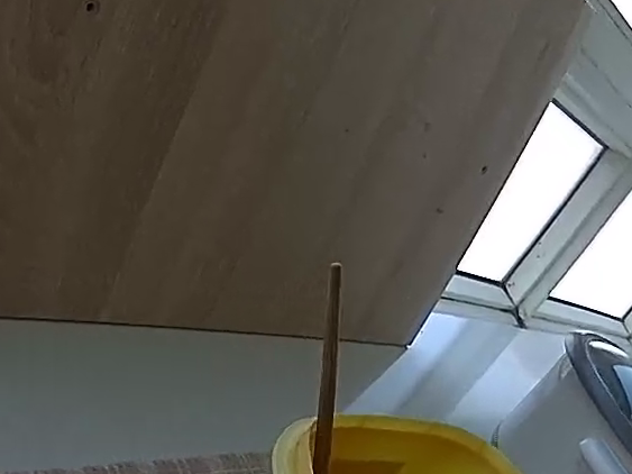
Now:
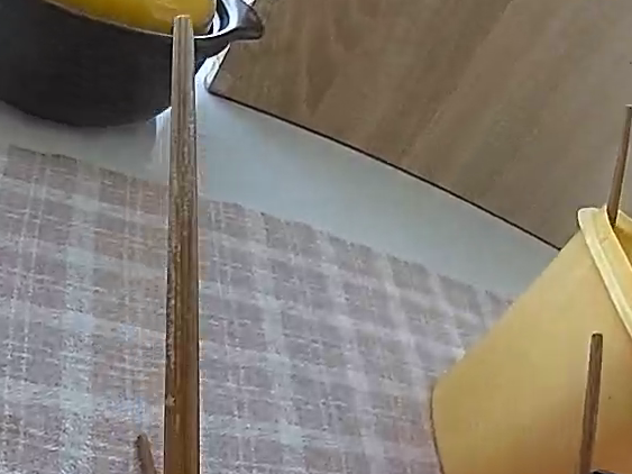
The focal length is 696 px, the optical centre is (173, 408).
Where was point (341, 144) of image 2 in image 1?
[24, 322]
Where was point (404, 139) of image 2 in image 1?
[98, 291]
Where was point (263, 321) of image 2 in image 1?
out of view
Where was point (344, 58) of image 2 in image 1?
out of view
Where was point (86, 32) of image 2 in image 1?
out of view
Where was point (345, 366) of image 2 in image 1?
out of view
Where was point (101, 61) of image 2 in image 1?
out of view
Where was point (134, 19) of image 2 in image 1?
out of view
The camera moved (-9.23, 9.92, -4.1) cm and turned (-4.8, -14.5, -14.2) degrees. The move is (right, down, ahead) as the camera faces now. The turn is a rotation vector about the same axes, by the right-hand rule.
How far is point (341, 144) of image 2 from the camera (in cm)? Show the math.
In image 1: (24, 322)
Lens distortion: too large to triangulate
Depth ≈ 49.5 cm
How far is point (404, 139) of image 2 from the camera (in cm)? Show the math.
In image 1: (98, 291)
Lens distortion: too large to triangulate
Depth ≈ 49.6 cm
